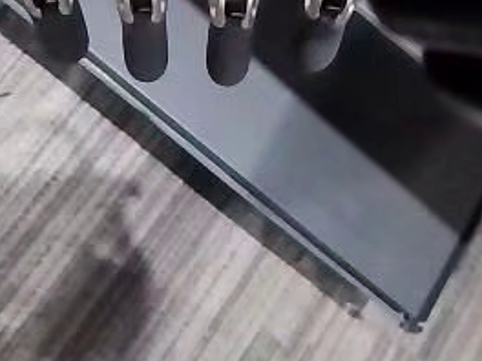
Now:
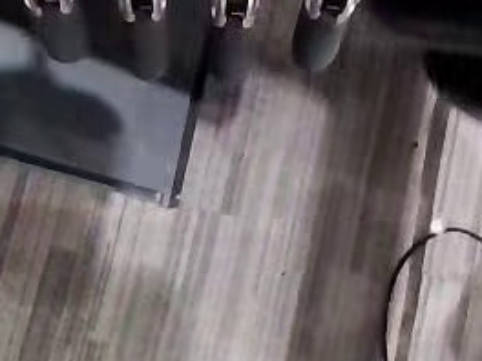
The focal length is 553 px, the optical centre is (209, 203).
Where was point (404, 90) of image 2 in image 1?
out of view
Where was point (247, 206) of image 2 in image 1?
out of view
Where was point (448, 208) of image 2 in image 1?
out of view
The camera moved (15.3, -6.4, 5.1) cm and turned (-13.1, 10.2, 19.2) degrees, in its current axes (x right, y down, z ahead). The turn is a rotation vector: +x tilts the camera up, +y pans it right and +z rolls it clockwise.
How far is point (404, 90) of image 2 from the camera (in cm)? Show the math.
In image 1: out of view, so can't triangulate
Depth ≈ 94.3 cm
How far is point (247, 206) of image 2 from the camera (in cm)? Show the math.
In image 1: out of view, so can't triangulate
Depth ≈ 79.5 cm
